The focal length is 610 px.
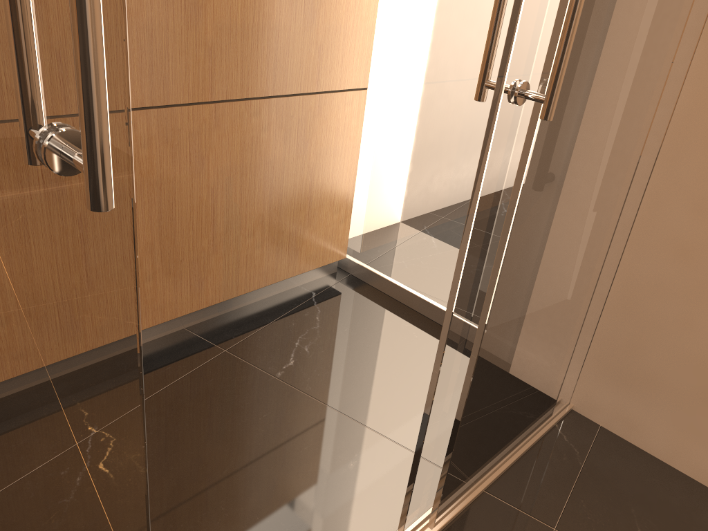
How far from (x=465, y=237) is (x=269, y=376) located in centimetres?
126

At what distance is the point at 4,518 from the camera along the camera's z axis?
0.71 metres

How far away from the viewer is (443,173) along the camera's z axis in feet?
8.44

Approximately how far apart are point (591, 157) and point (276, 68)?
4.08 ft

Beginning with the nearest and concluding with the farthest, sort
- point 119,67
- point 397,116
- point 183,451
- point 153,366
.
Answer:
point 119,67 < point 183,451 < point 153,366 < point 397,116

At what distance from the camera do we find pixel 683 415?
2063 mm

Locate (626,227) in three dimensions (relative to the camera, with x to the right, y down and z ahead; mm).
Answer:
(868, -122, 1956)

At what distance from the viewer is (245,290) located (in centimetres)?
262

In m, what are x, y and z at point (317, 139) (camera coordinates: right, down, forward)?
(-0.15, -0.53, 2.57)

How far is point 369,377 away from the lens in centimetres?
238

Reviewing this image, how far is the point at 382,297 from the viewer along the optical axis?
2.94 meters

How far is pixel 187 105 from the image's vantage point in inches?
81.2

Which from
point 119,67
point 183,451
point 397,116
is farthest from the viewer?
point 397,116

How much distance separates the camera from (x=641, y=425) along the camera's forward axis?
2.18 meters

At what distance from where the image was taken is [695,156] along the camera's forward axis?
6.02 feet

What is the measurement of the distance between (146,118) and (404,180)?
1.18m

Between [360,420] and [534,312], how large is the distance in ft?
2.63

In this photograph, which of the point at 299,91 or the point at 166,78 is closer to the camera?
the point at 166,78

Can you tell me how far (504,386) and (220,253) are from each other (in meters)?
1.25

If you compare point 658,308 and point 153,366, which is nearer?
point 658,308

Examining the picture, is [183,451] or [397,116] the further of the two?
[397,116]

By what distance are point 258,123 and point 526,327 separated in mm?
1265

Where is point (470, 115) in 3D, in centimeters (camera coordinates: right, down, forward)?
(46, -59, 241)
